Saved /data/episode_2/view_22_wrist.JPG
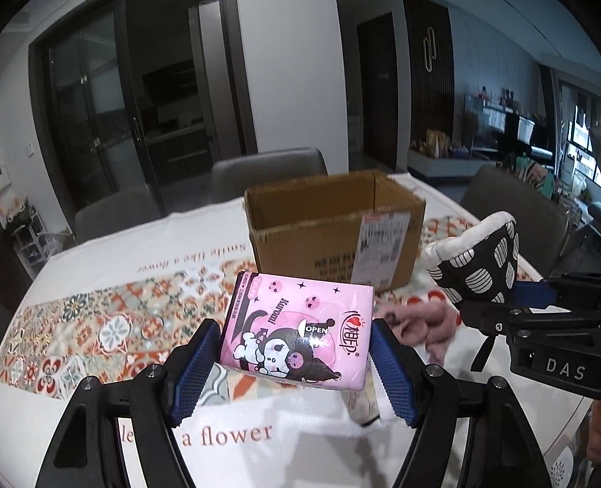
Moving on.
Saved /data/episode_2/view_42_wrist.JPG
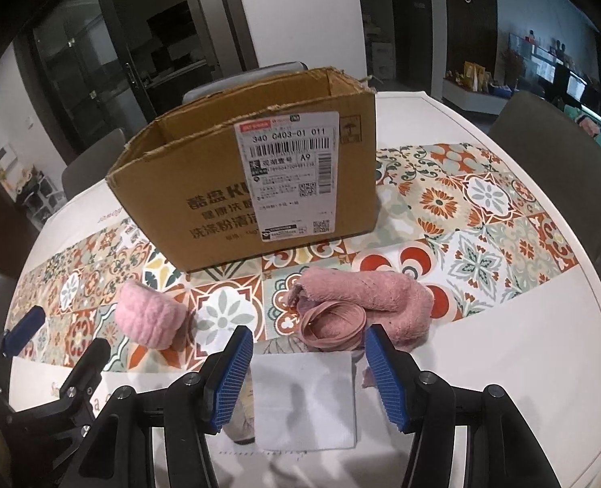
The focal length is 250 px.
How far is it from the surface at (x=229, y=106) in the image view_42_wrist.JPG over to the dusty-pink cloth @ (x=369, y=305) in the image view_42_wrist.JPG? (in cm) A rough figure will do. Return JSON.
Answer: {"value_cm": 27}
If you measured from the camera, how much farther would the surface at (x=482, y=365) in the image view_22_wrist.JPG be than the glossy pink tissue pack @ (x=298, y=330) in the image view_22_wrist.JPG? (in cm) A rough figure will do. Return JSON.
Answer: {"value_cm": 3}
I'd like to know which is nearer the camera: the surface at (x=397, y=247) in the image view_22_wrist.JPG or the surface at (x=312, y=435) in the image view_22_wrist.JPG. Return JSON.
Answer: {"value": "surface at (x=312, y=435) in the image view_22_wrist.JPG"}
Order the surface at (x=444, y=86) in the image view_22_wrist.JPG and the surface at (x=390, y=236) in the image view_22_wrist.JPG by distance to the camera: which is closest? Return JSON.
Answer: {"value": "surface at (x=390, y=236) in the image view_22_wrist.JPG"}
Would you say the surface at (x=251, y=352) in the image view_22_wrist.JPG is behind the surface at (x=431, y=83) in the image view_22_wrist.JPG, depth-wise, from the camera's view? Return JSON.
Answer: {"value": false}
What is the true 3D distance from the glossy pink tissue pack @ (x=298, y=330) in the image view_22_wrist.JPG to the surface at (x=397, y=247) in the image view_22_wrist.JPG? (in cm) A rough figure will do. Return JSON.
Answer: {"value_cm": 26}
